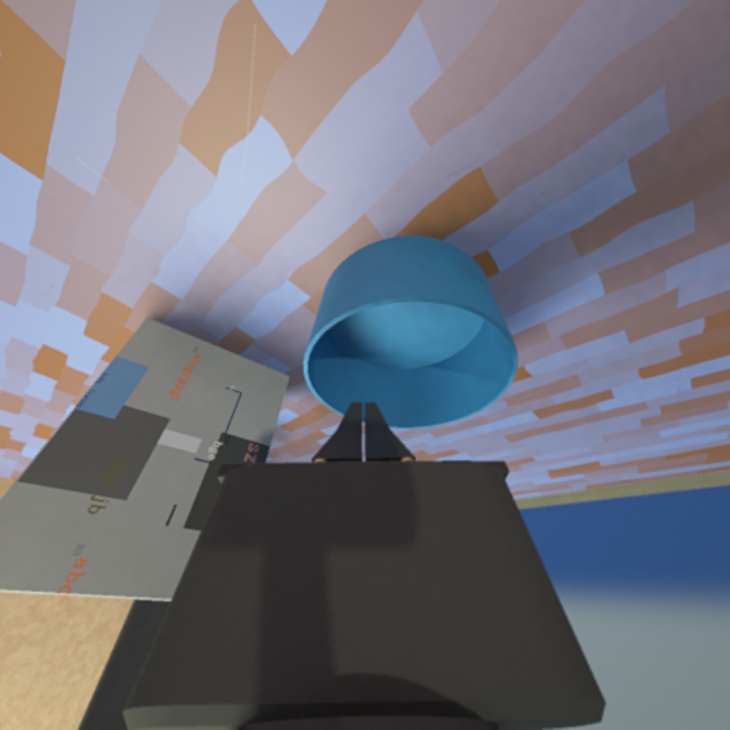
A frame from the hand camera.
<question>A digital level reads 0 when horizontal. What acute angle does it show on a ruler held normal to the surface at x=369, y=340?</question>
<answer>About 90°.</answer>
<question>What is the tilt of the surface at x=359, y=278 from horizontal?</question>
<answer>About 88°.</answer>
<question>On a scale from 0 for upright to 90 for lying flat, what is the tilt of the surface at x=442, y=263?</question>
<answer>About 2°.</answer>
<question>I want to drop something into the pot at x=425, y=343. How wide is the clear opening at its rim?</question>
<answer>About 12 cm.</answer>
